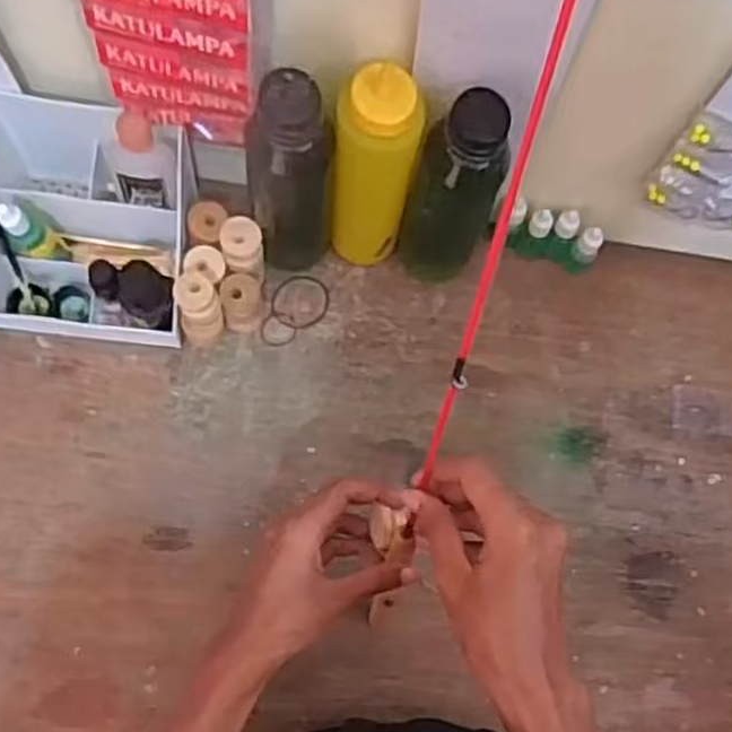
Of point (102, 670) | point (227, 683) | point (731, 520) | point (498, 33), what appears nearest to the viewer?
point (227, 683)

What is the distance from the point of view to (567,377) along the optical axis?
72.9 centimetres

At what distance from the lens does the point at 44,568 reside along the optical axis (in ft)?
2.093

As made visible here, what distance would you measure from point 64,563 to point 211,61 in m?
0.377

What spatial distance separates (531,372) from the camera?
0.729 m

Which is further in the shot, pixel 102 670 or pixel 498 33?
pixel 102 670

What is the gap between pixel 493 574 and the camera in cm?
40.9

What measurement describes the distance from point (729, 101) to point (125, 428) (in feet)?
1.636

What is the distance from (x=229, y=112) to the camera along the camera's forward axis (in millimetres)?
638

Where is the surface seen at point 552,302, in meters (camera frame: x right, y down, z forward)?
(0.165, -0.047, 0.742)

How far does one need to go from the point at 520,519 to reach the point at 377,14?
335 millimetres

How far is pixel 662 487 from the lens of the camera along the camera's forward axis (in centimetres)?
70.9

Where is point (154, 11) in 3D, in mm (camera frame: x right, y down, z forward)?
(-123, -196, 548)

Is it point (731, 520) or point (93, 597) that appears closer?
point (93, 597)

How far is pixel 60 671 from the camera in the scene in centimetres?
61.6

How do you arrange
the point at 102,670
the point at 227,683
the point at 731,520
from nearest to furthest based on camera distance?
the point at 227,683 → the point at 102,670 → the point at 731,520

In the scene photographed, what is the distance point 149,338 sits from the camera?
71.0 centimetres

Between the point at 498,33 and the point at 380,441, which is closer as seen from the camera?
the point at 498,33

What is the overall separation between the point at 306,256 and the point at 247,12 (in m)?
0.208

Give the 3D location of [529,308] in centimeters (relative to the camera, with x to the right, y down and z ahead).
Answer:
(14.4, -4.1, 74.1)

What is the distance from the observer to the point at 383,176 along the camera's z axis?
2.119 feet

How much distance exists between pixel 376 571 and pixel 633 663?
0.286 m

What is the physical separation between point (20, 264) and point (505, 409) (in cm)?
40.8
